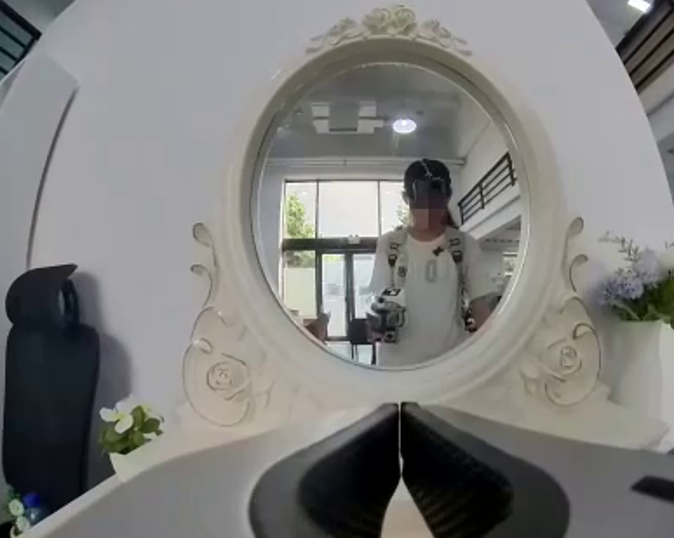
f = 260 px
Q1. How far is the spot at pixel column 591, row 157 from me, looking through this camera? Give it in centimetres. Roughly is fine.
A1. 33

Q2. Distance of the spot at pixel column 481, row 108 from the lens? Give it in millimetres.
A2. 393

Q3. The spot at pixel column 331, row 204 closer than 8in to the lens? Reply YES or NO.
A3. NO

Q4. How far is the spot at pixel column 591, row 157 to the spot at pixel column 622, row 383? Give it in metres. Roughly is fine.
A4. 0.42

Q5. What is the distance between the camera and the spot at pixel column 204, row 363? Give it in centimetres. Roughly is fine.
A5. 37

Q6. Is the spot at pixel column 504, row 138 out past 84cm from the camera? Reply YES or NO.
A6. NO

